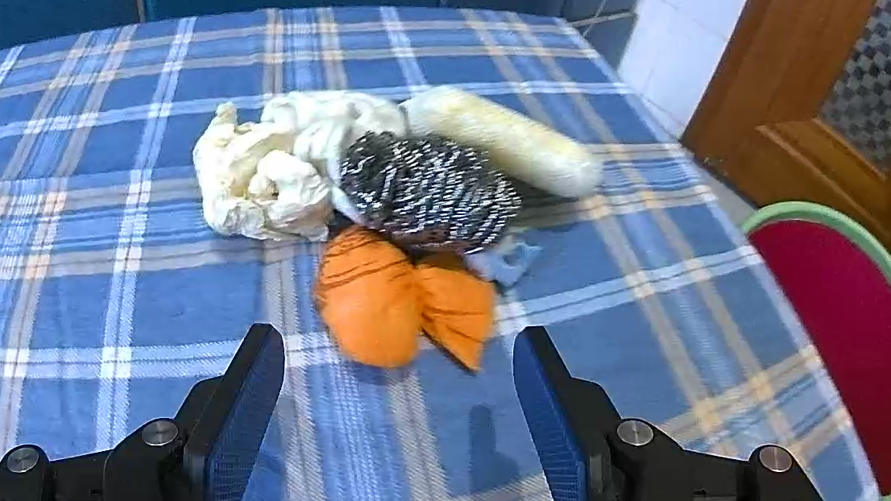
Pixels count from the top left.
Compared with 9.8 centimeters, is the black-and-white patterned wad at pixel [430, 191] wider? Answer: Nope
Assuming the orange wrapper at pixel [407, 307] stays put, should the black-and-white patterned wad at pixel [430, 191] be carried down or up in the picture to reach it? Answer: Down
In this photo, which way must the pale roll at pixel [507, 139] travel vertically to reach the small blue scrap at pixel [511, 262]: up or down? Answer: Down
